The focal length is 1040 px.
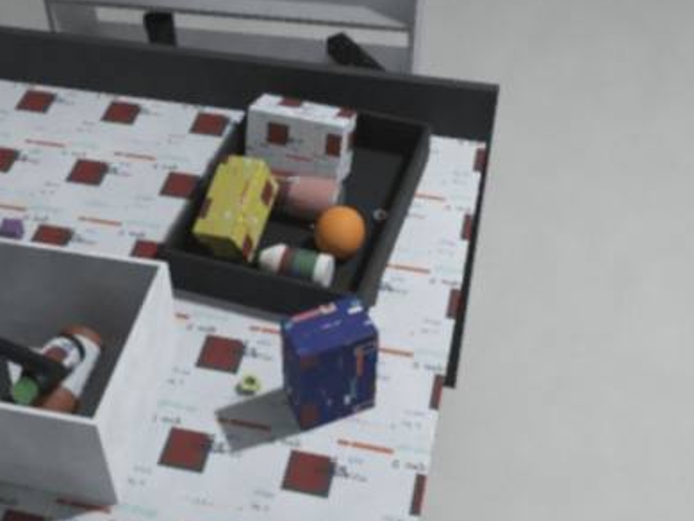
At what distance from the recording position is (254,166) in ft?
4.921

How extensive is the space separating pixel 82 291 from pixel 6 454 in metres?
0.255

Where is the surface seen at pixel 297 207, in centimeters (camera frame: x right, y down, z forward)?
(-7.8, -8.1, 159.8)

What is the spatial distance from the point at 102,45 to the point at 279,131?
1.269 ft

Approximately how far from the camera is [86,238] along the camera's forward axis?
160.5cm

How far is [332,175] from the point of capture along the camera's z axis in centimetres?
164.7

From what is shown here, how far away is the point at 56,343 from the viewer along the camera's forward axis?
130.1cm

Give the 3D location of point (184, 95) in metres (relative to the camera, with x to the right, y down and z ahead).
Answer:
(-0.288, -0.292, 1.828)

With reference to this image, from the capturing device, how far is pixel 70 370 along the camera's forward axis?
1301 millimetres

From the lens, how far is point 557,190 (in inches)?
106.82

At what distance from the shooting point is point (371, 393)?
136.2cm

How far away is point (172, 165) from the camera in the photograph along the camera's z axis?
1728 mm

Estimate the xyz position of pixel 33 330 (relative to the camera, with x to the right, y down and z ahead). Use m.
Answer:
(-0.452, 0.101, 1.468)

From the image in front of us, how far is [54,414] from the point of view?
116.5 cm
